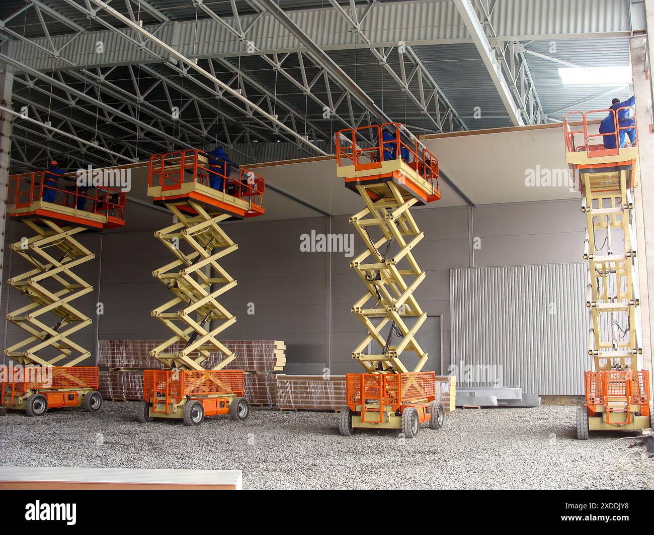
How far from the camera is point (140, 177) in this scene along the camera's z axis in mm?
20562

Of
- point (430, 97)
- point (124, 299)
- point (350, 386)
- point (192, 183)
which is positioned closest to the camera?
point (350, 386)

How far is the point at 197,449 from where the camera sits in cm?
1156

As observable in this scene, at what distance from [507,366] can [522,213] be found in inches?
228

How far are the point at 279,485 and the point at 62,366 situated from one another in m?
13.3

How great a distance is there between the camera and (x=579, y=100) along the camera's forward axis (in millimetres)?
21562

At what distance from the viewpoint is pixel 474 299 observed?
23.2m

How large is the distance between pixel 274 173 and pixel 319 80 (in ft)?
14.1

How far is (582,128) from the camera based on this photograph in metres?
16.0

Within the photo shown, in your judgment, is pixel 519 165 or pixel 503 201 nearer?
pixel 519 165

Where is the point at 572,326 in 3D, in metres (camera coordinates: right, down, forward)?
(8.77, 2.12, 21.48)

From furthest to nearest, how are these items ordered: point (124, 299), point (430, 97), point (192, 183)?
point (124, 299)
point (430, 97)
point (192, 183)

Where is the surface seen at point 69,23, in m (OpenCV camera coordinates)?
(-7.40, -7.03, 17.28)

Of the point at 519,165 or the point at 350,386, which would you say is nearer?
the point at 350,386

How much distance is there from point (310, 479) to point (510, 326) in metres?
15.6

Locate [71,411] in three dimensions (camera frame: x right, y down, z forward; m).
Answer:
(-8.30, 4.68, 19.53)

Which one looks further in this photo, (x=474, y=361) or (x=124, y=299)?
(x=124, y=299)

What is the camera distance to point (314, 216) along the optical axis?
2583 cm

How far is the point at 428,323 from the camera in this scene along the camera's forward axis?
944 inches

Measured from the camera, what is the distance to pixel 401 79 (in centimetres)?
1969

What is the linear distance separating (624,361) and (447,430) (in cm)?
443

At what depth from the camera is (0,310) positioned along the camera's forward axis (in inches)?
1180
